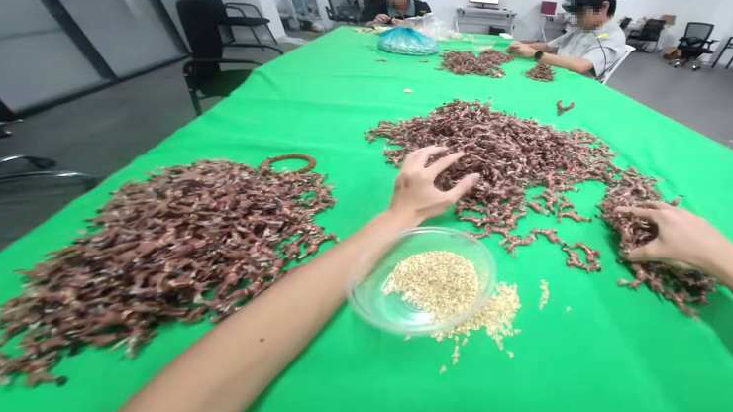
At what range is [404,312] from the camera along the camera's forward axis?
369mm

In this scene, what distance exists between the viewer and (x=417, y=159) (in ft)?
1.48

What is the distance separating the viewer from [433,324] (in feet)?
1.16

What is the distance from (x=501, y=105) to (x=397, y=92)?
0.31 meters

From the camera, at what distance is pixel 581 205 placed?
436 mm

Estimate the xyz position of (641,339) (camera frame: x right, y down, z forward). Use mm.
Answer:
(265, 188, 279)

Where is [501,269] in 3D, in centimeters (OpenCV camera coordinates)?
(15.9, 10.7, 38.4)

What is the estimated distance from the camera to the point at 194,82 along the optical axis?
1.98 m

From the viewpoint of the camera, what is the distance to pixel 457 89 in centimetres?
93.2

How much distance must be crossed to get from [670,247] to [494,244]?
0.21 metres

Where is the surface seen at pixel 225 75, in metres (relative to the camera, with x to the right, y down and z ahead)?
(-0.869, -1.118, 2.342)

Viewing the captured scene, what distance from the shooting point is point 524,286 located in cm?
36.0

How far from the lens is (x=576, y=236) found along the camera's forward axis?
0.39 meters

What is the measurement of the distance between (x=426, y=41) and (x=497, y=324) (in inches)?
59.20

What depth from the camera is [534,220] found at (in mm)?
425
